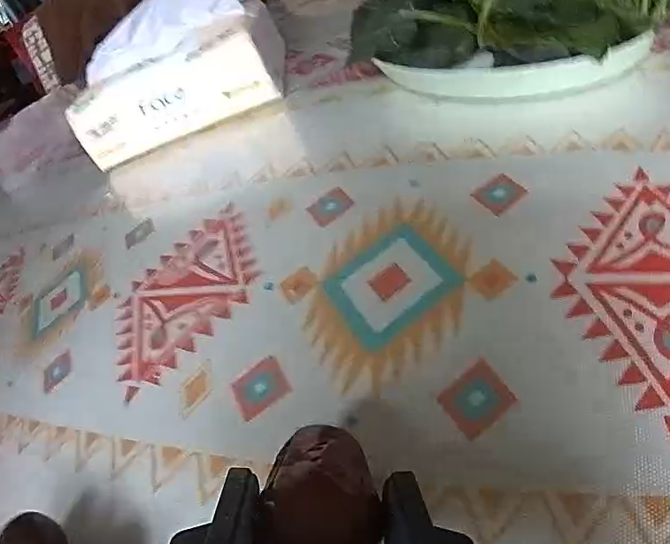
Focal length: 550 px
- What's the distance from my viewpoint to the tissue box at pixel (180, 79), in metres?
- 0.310 metres
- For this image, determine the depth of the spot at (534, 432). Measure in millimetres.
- 130 millimetres
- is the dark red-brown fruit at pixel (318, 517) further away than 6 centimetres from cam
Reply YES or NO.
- YES
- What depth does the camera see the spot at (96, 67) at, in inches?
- 13.5 inches
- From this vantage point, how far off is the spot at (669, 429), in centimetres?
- 11.6 centimetres
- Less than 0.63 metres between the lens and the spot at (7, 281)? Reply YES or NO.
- YES
